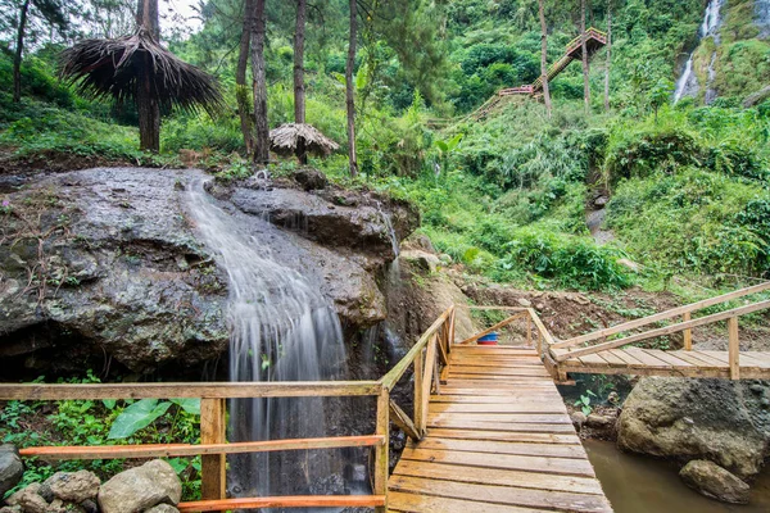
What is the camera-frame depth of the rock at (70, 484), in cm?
191.9
